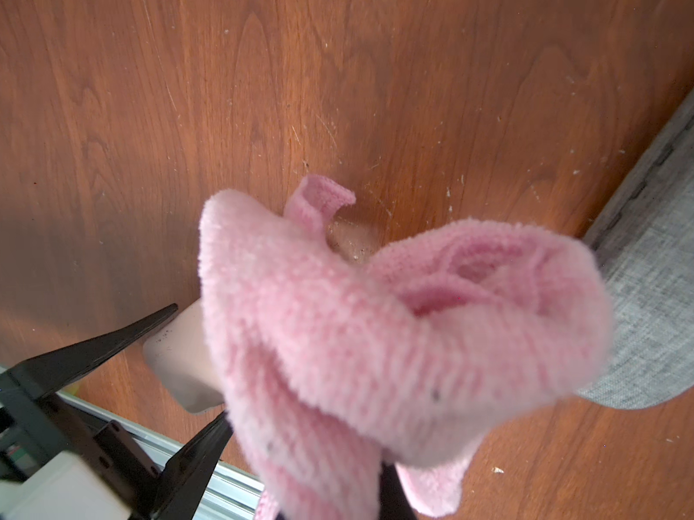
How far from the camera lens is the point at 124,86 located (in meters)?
0.193

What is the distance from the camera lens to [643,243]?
0.347 ft

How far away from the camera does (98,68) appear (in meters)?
0.194

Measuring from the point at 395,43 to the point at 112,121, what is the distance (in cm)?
19.7

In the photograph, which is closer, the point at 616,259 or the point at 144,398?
the point at 616,259

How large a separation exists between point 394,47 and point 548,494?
27.2cm

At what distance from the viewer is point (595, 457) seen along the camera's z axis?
17.3 centimetres

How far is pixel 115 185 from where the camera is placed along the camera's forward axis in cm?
22.1

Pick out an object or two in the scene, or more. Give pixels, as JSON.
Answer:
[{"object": "fuzzy pink cloth", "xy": [374, 338]}]

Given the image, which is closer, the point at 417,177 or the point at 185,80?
the point at 417,177

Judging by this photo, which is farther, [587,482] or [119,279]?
[119,279]

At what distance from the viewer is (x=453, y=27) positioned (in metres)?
0.131

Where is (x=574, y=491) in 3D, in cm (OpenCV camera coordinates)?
(14.7, 13.9, 18.5)

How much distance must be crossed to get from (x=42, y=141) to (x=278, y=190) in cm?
20.3

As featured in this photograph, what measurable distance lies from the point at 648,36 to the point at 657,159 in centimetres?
4.7

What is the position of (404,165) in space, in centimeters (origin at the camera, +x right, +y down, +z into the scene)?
(3.1, -4.7, 15.6)

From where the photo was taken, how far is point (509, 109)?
0.439ft

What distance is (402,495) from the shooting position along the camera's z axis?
0.064 metres
